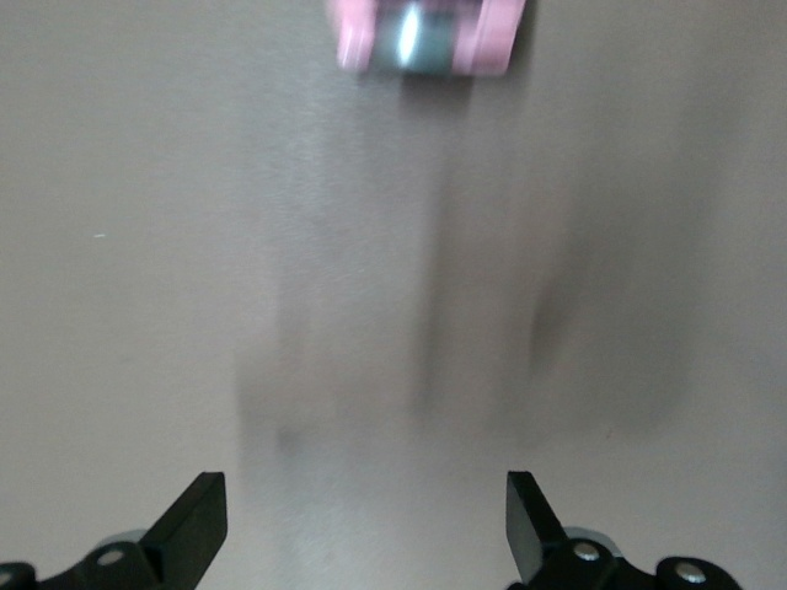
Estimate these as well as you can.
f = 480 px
[request] I'm trying to aim at the pink jeep toy at pixel [462, 37] — tell me the sideways and up/down shift. No need to be exact.
[reply] 3 centimetres right / 14 centimetres up
